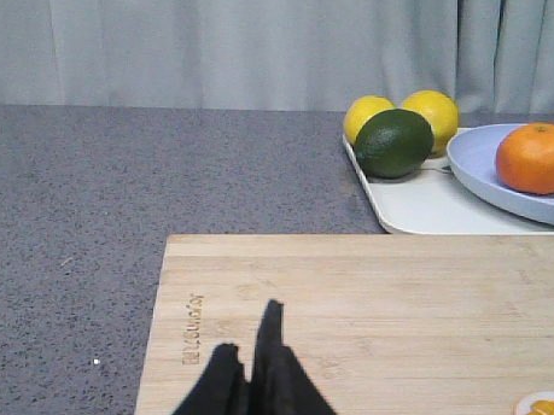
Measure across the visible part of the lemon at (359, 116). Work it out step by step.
True size ~ 5.3 cm
Endpoints: (344, 130), (381, 98)
Size in pixels = sqrt((381 - 344)**2 + (130 - 98)**2) = 49 px
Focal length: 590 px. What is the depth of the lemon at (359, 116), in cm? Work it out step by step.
Distance = focal length * true size / size in pixels = 590 * 5.3 / 49 = 63.8 cm
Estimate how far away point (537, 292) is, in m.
0.406
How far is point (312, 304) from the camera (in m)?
0.386
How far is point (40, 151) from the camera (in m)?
0.650
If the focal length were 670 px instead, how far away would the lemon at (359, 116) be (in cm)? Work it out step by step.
Distance = focal length * true size / size in pixels = 670 * 5.3 / 49 = 72.5 cm
